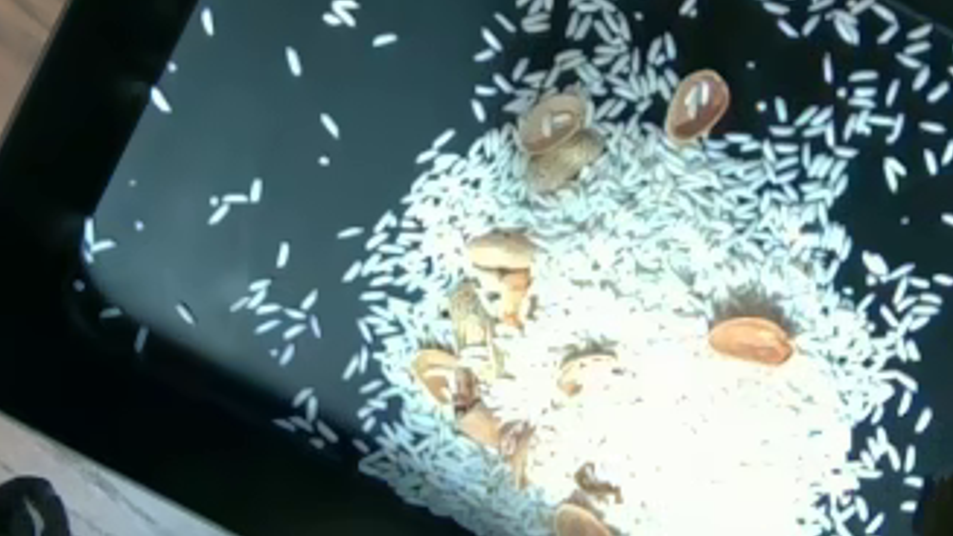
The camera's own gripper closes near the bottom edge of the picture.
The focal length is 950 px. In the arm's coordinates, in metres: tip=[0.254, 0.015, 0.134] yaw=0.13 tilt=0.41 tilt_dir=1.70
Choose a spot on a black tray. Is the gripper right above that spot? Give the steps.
Black tray: at (147, 406)
Going straight down, the gripper lands at: (482, 302)
Gap right in the image ≈ -0.082 m
Gap up in the image ≈ -0.027 m
Image right, in the arm's axes = (cos(yaw), sin(yaw)) = (cos(0.13), sin(0.13)) = (0.992, 0.130)
Image up, in the arm's axes = (-sin(yaw), cos(yaw)) = (-0.130, 0.992)
Move = gap right × image right + gap up × image up = -0.082 × (0.992, 0.130) + (-0.027) × (-0.130, 0.992) = (-0.078, -0.037) m
Goal = tip + move = (0.254, 0.015) + (-0.078, -0.037) = (0.176, -0.022) m
Length of the move = √((-0.078)² + (-0.037)²) = 0.086 m
Lined up (within 0.02 m)? 0.086 ≥ 0.02, so no
